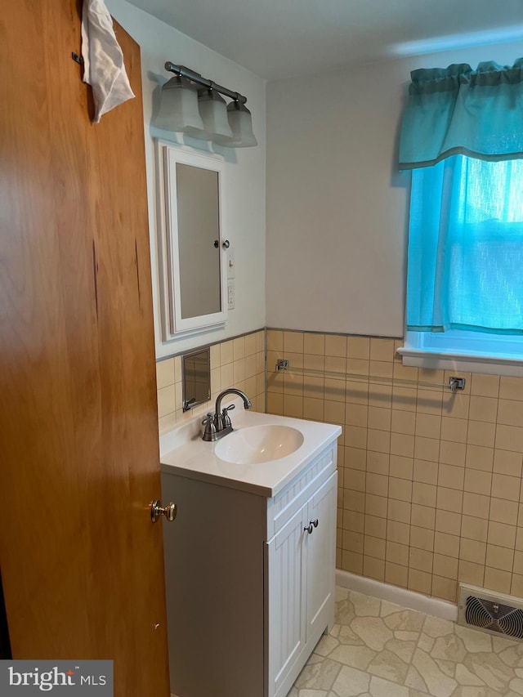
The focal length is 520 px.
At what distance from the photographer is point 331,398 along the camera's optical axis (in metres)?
2.46

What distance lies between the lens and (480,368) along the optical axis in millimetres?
2105

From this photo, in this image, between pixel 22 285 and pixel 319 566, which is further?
pixel 319 566

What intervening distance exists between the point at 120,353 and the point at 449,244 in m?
1.42

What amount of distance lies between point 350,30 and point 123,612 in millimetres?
1963

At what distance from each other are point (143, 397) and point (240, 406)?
1.03 m

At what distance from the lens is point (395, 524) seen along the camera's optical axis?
2.40m

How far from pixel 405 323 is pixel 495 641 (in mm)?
1403

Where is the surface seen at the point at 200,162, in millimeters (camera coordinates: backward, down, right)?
(-1940, -698, -228)

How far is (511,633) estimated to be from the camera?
2203 millimetres

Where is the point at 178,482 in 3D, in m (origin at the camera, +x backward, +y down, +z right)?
(-1.81, 0.47, -0.29)

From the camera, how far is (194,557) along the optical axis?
1820 millimetres

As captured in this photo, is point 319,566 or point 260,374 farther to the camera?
point 260,374

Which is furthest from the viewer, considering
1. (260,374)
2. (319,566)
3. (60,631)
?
(260,374)

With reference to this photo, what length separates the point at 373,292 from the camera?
2295 mm

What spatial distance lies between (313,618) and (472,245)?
63.0 inches

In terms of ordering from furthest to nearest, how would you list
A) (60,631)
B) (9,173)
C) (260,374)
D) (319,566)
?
(260,374)
(319,566)
(60,631)
(9,173)

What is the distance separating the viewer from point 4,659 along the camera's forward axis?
0.90 metres

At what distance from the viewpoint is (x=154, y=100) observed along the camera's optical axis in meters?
1.75

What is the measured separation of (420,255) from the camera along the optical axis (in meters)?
2.12

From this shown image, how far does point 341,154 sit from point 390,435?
4.17 feet

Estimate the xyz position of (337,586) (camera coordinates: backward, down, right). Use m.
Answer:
(-2.58, 1.18, 0.38)

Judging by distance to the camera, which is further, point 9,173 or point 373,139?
point 373,139
